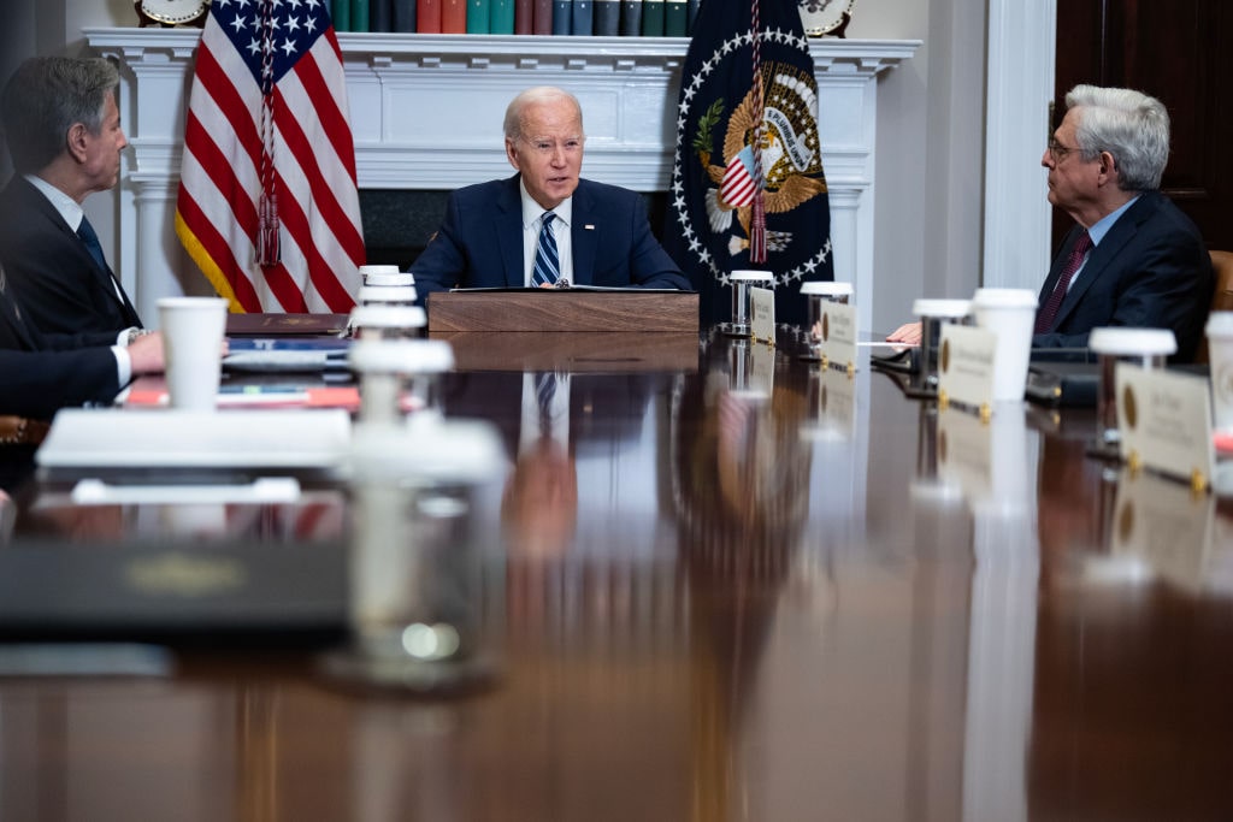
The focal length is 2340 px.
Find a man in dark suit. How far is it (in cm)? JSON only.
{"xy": [1116, 228], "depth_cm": 419.8}
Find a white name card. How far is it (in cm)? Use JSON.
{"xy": [1166, 423], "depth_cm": 255.3}
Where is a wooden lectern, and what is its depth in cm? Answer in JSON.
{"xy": [561, 311], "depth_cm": 417.3}
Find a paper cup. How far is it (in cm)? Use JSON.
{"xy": [193, 349], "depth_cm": 272.3}
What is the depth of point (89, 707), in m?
2.016
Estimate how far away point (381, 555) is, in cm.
205.8
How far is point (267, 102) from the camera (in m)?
6.007
